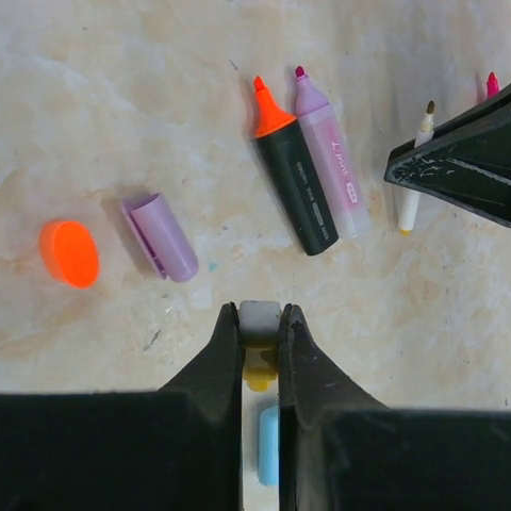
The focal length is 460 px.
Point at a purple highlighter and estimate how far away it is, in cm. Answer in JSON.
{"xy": [316, 117], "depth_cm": 25.4}
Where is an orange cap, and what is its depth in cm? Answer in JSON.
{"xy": [68, 252], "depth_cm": 17.1}
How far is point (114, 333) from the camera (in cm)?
21.1
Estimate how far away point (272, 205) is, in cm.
25.7
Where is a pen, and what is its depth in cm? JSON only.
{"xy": [426, 130], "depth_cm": 26.5}
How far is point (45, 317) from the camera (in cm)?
19.4
